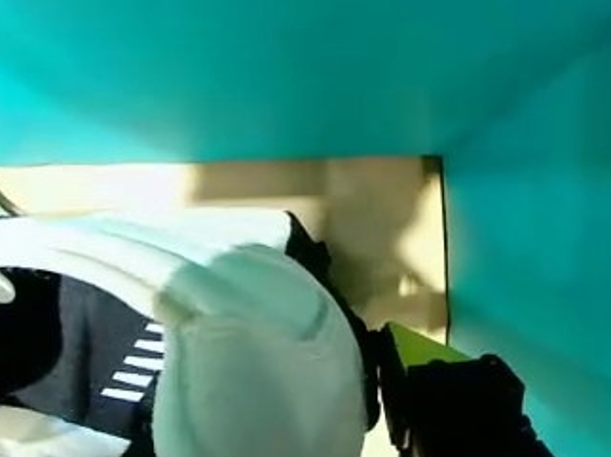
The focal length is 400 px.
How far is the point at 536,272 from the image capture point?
101mm

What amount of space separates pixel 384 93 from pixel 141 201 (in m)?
0.112

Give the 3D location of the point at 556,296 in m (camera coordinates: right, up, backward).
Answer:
(0.065, -0.020, -0.091)

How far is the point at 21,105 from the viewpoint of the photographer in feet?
0.279

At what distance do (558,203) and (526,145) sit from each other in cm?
2.2

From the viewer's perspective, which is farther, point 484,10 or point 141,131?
point 141,131

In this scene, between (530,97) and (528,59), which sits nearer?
(528,59)

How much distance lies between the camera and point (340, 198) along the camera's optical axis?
162 mm

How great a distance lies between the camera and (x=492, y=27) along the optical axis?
0.198ft

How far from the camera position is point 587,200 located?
7.6cm

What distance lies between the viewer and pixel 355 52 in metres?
0.072

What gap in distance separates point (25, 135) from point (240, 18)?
0.329 ft

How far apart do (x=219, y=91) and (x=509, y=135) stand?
3.34 inches

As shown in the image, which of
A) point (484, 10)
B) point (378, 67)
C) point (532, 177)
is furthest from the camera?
point (532, 177)

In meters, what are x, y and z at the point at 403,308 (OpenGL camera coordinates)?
(0.041, -0.034, -0.165)

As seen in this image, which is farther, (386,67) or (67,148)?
(67,148)

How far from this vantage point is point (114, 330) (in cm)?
11.8

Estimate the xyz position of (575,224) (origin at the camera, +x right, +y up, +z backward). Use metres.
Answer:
(0.065, -0.001, -0.081)

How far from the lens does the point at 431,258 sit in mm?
165

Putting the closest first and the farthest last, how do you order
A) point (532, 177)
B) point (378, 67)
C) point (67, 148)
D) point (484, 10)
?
1. point (484, 10)
2. point (378, 67)
3. point (532, 177)
4. point (67, 148)

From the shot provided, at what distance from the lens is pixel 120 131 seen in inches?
4.52

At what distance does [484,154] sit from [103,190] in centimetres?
15.2

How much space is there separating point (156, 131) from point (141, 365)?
0.242 feet
